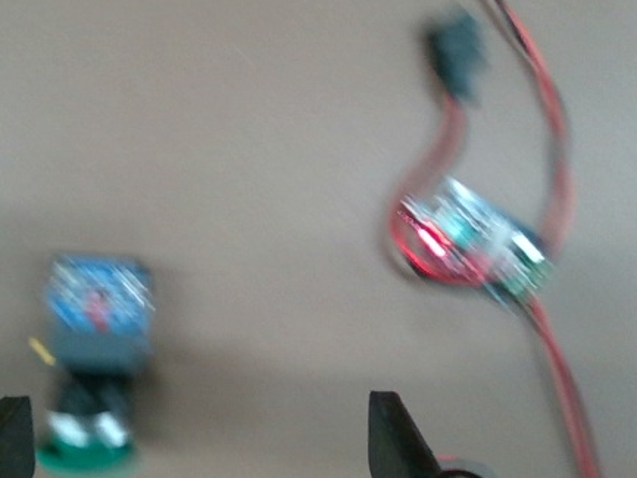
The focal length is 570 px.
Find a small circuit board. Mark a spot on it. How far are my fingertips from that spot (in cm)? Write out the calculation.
Where the fingertips would meet: at (204, 407), depth ~ 16.4 cm
Small circuit board: at (478, 243), depth ~ 24.5 cm
Ahead = object depth - fingertip depth = 24.5 - 16.4 = 8.1 cm
Right of the fingertips ~ 11.3 cm
Down from the fingertips ~ -4.0 cm
Straight-line distance = sqrt(ahead**2 + right**2 + down**2) = sqrt(8.1**2 + 11.3**2 + (-4.0)**2) = 14.5 cm
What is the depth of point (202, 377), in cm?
24.1
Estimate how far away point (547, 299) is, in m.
0.258
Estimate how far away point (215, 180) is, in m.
0.243
